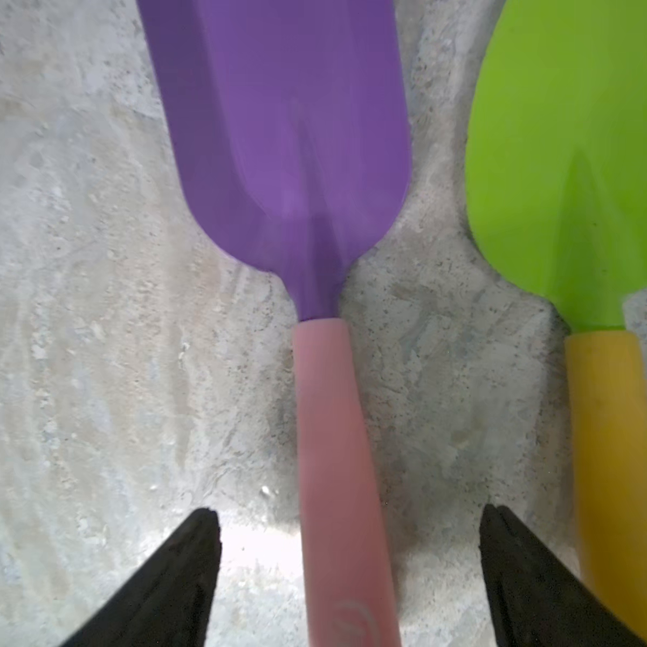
[request] Would it be wrong to deny that the yellow handle at (632, 549) is to the right of the pink handle at (349, 585), from the camera's perspective?
A) yes
B) no
[reply] A
[request] If a flashlight at the pink handle at (349, 585) were aimed straight at the yellow handle at (632, 549), which way across the photo would its beam point, left or right?
A) left
B) right
[reply] B
